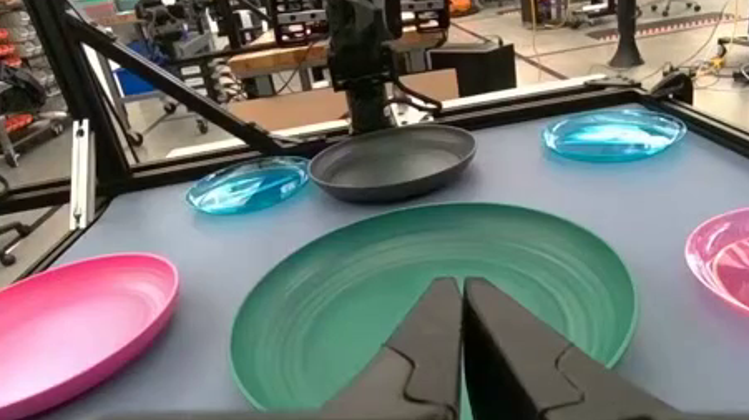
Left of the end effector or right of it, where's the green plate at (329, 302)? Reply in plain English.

Aligning the TCP with the green plate at (329, 302) requires a shift to the left.

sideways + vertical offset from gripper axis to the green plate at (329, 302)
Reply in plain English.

The in-plane displacement from the gripper axis to the green plate at (329, 302) amounts to 67 millimetres left and 140 millimetres down.

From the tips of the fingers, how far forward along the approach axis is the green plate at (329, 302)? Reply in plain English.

The remaining forward travel before the fingers are even with the green plate at (329, 302) is 257 millimetres.

